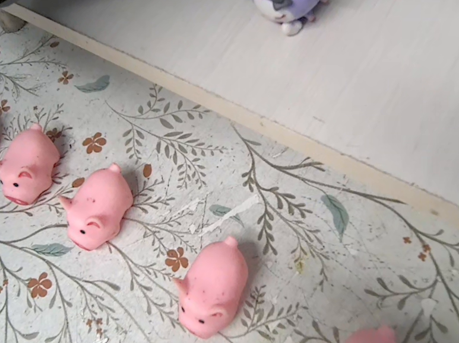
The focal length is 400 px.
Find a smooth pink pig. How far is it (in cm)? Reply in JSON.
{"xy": [29, 163], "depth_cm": 25.6}
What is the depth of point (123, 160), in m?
0.271
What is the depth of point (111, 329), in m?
0.228
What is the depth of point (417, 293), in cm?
20.4
